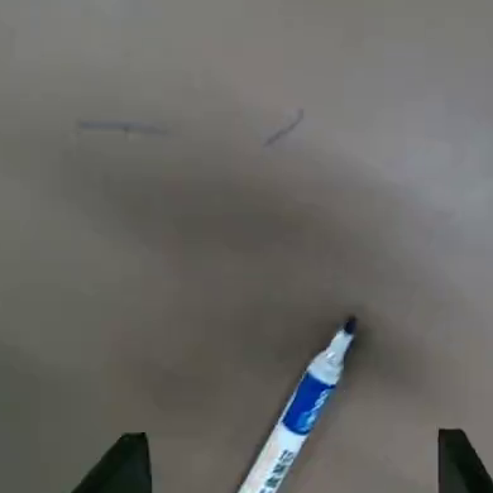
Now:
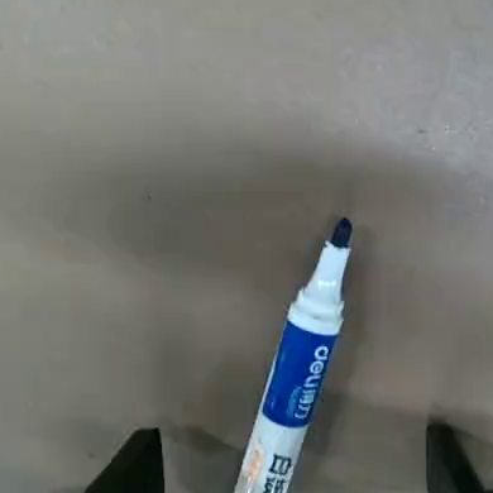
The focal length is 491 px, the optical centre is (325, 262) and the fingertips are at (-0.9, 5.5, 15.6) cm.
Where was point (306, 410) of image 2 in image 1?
[309, 425]
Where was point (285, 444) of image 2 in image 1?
[291, 444]
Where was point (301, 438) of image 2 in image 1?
[302, 441]
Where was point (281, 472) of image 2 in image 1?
[286, 460]
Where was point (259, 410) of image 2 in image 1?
[279, 421]
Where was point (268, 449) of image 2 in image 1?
[280, 446]
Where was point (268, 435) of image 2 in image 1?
[282, 437]
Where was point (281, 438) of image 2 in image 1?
[290, 439]
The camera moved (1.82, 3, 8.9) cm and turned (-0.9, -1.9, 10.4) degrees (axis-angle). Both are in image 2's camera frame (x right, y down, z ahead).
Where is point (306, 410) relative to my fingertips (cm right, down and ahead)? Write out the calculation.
In image 1: (309, 425)
Lens distortion: small
With the camera's turn undone = (309, 425) rotated by (0.9, 1.9, -10.4) degrees = (354, 415)
Disparity in x = 354 - 306 = 48 px
Pixels from centre = 354 - 325 = 29 px
Depth = (focal length · move right - pixels from centre · move ahead) / disparity = (491 · 1.82 - 29 · 8.9) / 48 = (893.62 - 258.1) / 48 = 635.52 / 48 = 13.2 cm
Right of the camera = (x - centre x) · depth / focal length = (306 - 325) · 13.2 / 491 = -0.5 cm
Down from the camera = (y - centre y) · depth / focal length = (410 - 262) · 13.2 / 491 = 4.0 cm
Offset = (right, down, depth) - fingertips = (-0.5, 4.0, 13.2) - (-0.9, 5.5, 15.6) = (0.4, -1.5, -2.4) cm
Is that point where the fingertips would close? maybe
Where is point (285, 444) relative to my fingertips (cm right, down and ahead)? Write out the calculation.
In image 1: (291, 444)
Lens distortion: small
With the camera's turn undone = (291, 444) rotated by (0.9, 1.9, -10.4) degrees = (340, 437)
Disparity in x = 340 - 285 = 55 px
Pixels from centre = 340 - 325 = 15 px
Depth = (focal length · move right - pixels from centre · move ahead) / disparity = (491 · 1.82 - 15 · 8.9) / 55 = (893.62 - 133.5) / 55 = 760.12 / 55 = 13.8 cm
Right of the camera = (x - centre x) · depth / focal length = (285 - 325) · 13.8 / 491 = -1.1 cm
Down from the camera = (y - centre y) · depth / focal length = (444 - 262) · 13.8 / 491 = 5.1 cm
Offset = (right, down, depth) - fingertips = (-1.1, 5.1, 13.8) - (-0.9, 5.5, 15.6) = (-0.2, -0.4, -1.8) cm
Is that point where the fingertips would close? yes
